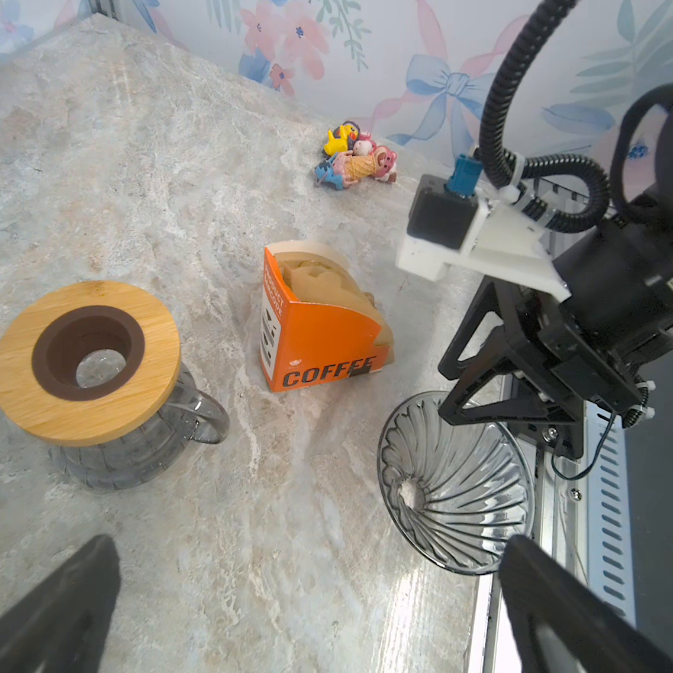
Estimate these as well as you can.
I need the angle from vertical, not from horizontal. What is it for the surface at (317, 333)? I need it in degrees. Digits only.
4
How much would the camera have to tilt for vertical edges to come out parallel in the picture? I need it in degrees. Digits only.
57
